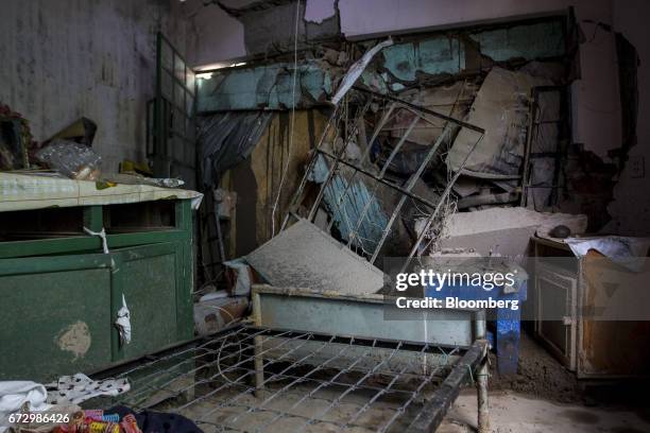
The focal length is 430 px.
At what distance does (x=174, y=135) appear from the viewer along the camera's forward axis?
518 cm

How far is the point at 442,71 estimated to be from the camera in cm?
505

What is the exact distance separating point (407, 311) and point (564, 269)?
148cm

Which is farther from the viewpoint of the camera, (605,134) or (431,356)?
(605,134)

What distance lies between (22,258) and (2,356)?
50 cm

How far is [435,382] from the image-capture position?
3371 mm

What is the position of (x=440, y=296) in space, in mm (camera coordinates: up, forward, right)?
(-655, 3521, 941)

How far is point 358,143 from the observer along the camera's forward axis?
17.0 ft

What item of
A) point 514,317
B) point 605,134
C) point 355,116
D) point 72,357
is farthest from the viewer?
point 355,116

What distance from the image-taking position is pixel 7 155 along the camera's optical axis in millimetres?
3602

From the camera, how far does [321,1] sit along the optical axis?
5465 millimetres

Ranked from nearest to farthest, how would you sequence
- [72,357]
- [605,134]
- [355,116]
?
[72,357] < [605,134] < [355,116]

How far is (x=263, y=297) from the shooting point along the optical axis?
3.48m

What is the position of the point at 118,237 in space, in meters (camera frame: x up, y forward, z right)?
(-0.13, 2.73, -1.31)

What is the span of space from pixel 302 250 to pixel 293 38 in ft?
10.4

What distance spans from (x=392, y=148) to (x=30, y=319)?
399 centimetres

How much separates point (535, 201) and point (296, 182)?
9.21ft

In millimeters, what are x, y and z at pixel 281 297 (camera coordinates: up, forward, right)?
(-643, 3414, -340)

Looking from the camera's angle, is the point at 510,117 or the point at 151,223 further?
the point at 510,117

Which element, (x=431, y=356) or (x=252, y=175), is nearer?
(x=431, y=356)

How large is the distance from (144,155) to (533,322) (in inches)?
188

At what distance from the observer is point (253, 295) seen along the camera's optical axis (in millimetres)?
3432

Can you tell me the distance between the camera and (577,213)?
4.60 meters
